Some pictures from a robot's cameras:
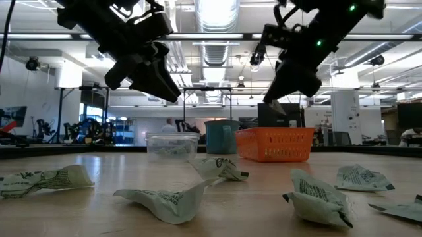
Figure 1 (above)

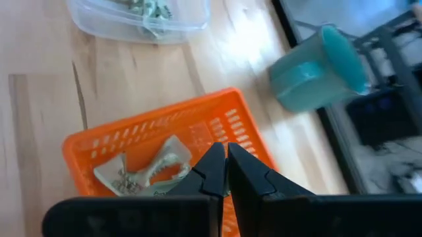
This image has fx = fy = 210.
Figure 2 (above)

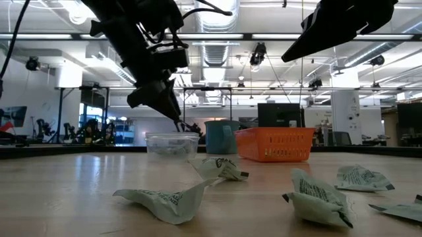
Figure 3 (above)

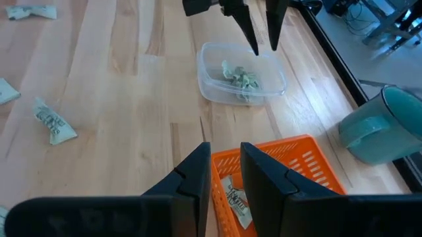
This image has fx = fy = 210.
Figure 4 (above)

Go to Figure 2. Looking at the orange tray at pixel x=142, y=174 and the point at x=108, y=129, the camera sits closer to the point at x=108, y=129.
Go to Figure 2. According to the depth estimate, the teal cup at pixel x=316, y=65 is 26.4 cm from the camera.
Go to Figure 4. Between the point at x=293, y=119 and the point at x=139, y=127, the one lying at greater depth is the point at x=293, y=119.
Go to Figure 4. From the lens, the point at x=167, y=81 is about 33.0 cm away.
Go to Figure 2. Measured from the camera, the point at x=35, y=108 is 16.6 cm away.
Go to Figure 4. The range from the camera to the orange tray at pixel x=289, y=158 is 30.2 cm.
